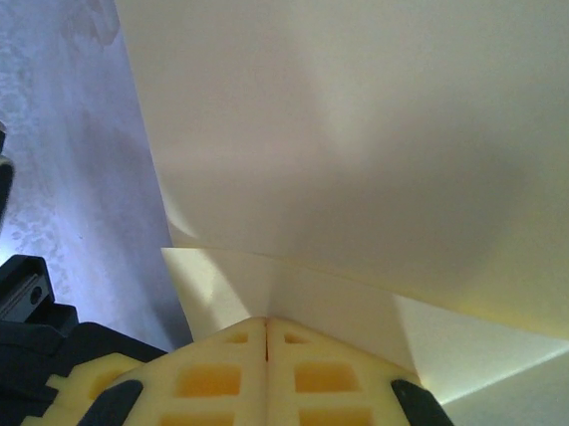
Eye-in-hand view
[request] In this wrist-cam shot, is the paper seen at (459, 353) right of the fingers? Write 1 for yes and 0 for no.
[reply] 1
